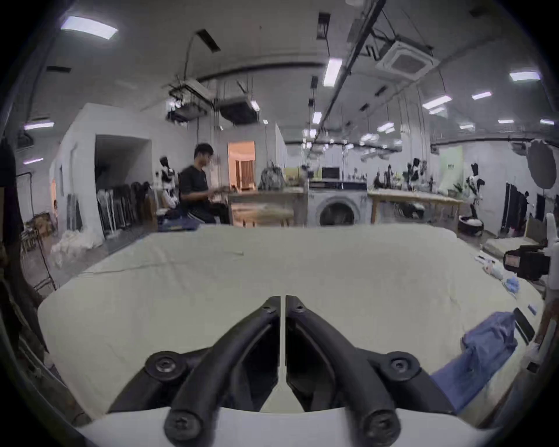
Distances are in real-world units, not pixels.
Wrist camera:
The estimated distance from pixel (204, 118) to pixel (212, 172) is 2.22 metres.
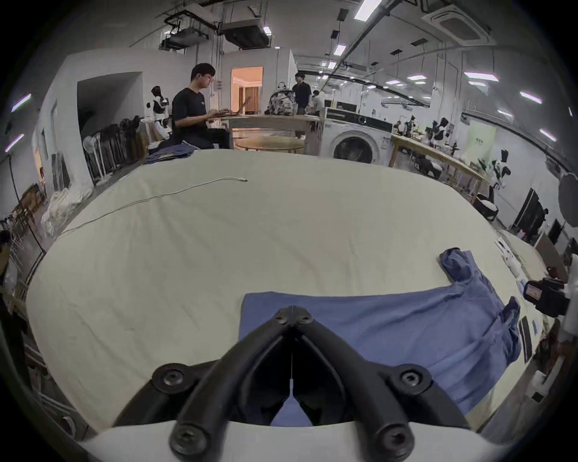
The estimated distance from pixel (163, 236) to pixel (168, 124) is 3.76 metres.
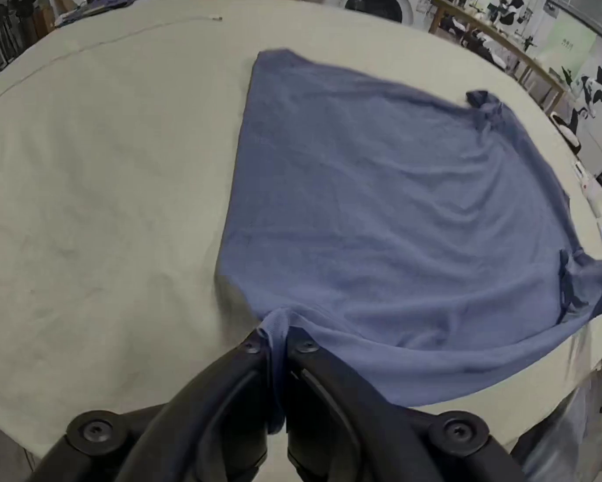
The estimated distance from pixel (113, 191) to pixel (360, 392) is 0.24 metres.
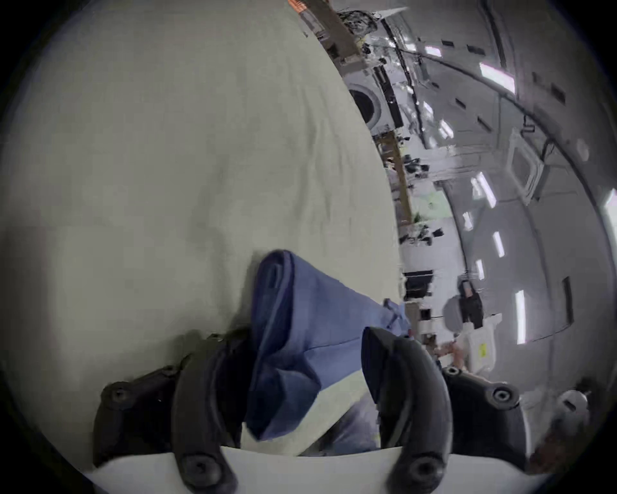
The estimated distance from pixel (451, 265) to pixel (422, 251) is 2.19 metres.
